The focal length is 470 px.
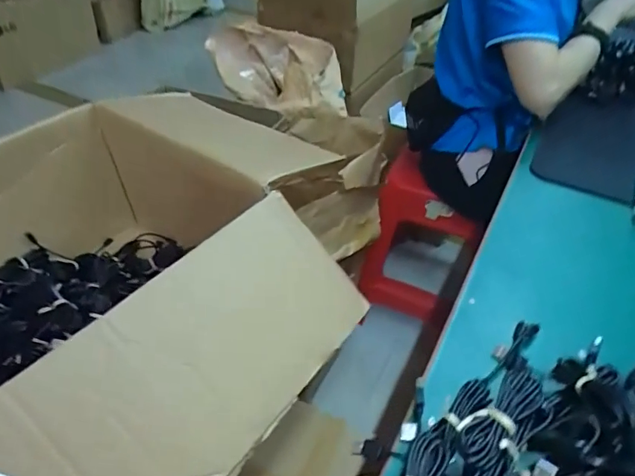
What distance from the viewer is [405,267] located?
1.69 m

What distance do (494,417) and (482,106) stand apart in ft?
2.41

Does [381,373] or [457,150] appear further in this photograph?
[381,373]

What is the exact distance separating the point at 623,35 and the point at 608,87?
23.5cm

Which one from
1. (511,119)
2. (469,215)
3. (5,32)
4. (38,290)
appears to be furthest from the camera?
(5,32)

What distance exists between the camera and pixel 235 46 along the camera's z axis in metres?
1.40

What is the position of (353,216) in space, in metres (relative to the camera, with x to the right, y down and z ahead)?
(0.070, -0.042, 0.910)

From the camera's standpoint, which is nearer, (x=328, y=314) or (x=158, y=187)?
(x=328, y=314)

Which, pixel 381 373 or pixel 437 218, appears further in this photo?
pixel 381 373

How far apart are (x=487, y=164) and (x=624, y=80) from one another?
0.28m

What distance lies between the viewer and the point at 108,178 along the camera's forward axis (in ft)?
2.95

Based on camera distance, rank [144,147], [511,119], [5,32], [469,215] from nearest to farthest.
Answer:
[144,147] < [511,119] < [469,215] < [5,32]

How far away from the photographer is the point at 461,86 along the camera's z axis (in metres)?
0.95

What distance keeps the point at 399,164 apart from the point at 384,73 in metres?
0.87

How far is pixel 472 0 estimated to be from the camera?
0.81 metres

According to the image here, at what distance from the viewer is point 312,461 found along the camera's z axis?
2.829 feet

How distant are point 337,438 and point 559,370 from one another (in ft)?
1.89

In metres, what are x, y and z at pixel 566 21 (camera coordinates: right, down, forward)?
(0.453, -0.393, 0.863)

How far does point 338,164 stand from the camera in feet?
3.48

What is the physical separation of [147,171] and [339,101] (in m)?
0.61

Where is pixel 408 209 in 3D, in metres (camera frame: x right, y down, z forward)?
(0.216, -0.067, 1.129)

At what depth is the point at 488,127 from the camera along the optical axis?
0.95 meters

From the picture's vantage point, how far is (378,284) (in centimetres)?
126.8
